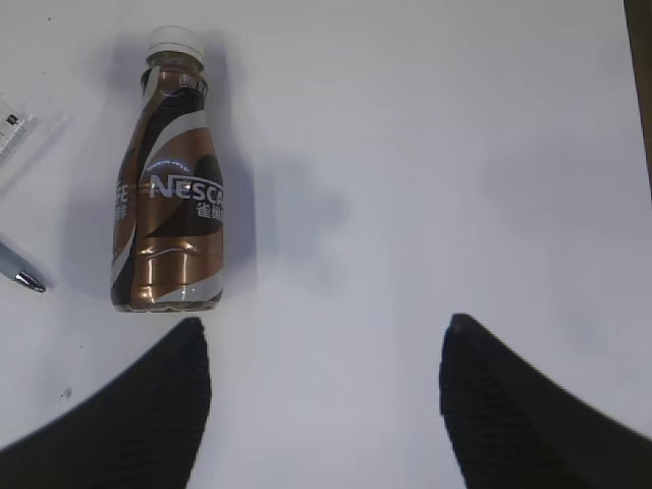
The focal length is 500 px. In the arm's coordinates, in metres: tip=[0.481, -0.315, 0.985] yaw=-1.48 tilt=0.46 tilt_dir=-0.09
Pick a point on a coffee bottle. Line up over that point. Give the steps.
Coffee bottle: at (168, 233)
Where the gripper would land: (290, 274)
Offset right in the picture ≈ -0.064 m
Offset up in the picture ≈ 0.025 m
Picture right, in the arm's axes = (cos(yaw), sin(yaw)) = (cos(-1.48), sin(-1.48)) = (0.091, -0.996)
Picture up, in the arm's axes = (-sin(yaw), cos(yaw)) = (0.996, 0.091)
Move = offset right · picture right + offset up · picture up = -0.064 · (0.091, -0.996) + 0.025 · (0.996, 0.091) = (0.019, 0.066) m
Goal = tip + move = (0.481, -0.315) + (0.019, 0.066) = (0.500, -0.249) m
Distance to move = √(0.019² + 0.066²) = 0.069 m
Already lined up (within 0.02 m)? 0.069 ≥ 0.02, so no
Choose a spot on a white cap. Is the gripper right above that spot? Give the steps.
White cap: at (168, 38)
Where the gripper would land: (290, 274)
Offset right in the picture ≈ -0.071 m
Offset up in the picture ≈ 0.139 m
Picture right, in the arm's axes = (cos(yaw), sin(yaw)) = (cos(-1.48), sin(-1.48)) = (0.091, -0.996)
Picture up, in the arm's axes = (-sin(yaw), cos(yaw)) = (0.996, 0.091)
Move = offset right · picture right + offset up · picture up = -0.071 · (0.091, -0.996) + 0.139 · (0.996, 0.091) = (0.132, 0.083) m
Goal = tip + move = (0.481, -0.315) + (0.132, 0.083) = (0.613, -0.232) m
Distance to move = √(0.132² + 0.083²) = 0.156 m
Lined up (within 0.02 m)? 0.156 ≥ 0.02, so no
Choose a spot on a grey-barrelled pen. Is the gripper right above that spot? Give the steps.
Grey-barrelled pen: at (14, 267)
Where the gripper would land: (290, 274)
Offset right in the picture ≈ -0.160 m
Offset up in the picture ≈ 0.007 m
Picture right, in the arm's axes = (cos(yaw), sin(yaw)) = (cos(-1.48), sin(-1.48)) = (0.091, -0.996)
Picture up, in the arm's axes = (-sin(yaw), cos(yaw)) = (0.996, 0.091)
Move = offset right · picture right + offset up · picture up = -0.160 · (0.091, -0.996) + 0.007 · (0.996, 0.091) = (-0.008, 0.160) m
Goal = tip + move = (0.481, -0.315) + (-0.008, 0.160) = (0.473, -0.155) m
Distance to move = √((-0.008)² + 0.160²) = 0.160 m
Lined up (within 0.02 m)? 0.160 ≥ 0.02, so no
